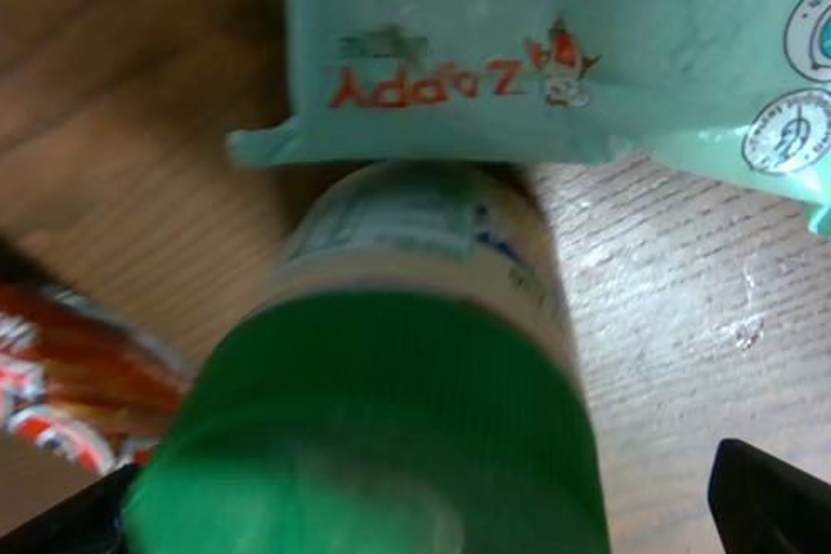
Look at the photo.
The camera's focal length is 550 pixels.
[request] if the hand moves 32 millimetres straight ahead, does it still fall short of the teal packet
[reply] no
[request] In the wrist camera image, what side-to-side and up-down translation aligns the tool tip with the teal packet? (Unit: millimeters) Digits only. Use signs: + is right and down.
[reply] [+56, -65]
